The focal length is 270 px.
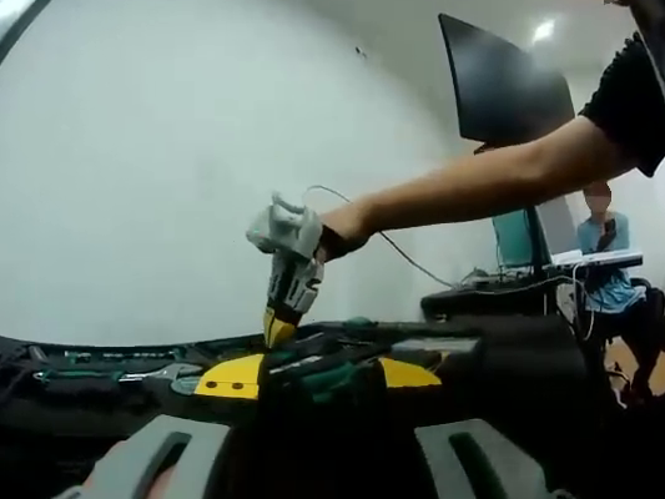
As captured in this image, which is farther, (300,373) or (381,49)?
(381,49)

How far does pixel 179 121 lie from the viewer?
22.38 inches

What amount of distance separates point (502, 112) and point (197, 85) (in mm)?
851

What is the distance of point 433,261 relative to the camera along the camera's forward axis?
1.53 metres

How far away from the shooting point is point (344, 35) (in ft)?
4.10

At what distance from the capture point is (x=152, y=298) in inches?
19.30

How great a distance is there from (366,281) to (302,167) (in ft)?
1.63

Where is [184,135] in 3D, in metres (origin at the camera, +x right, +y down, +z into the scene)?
(-0.396, -0.305, 0.580)

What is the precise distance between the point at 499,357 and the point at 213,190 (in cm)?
69.6

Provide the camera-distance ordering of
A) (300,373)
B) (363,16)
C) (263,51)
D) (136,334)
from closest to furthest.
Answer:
(300,373) → (136,334) → (263,51) → (363,16)

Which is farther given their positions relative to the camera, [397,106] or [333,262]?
[397,106]

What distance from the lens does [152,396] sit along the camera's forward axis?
0.16m

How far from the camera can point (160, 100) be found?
1.716 feet

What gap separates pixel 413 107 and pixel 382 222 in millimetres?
1741

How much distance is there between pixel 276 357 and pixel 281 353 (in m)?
0.02

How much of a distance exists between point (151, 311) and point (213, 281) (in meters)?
0.18

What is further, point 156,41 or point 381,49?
point 381,49

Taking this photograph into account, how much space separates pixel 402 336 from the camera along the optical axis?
402 mm

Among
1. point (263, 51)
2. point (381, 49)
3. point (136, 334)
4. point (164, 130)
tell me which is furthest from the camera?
point (381, 49)

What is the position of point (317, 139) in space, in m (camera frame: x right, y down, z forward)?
(-0.055, -0.420, 0.948)

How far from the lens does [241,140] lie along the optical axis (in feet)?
2.34

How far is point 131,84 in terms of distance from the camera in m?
0.45

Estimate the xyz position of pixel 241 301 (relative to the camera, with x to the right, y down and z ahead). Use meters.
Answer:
(-0.237, 0.137, 0.657)
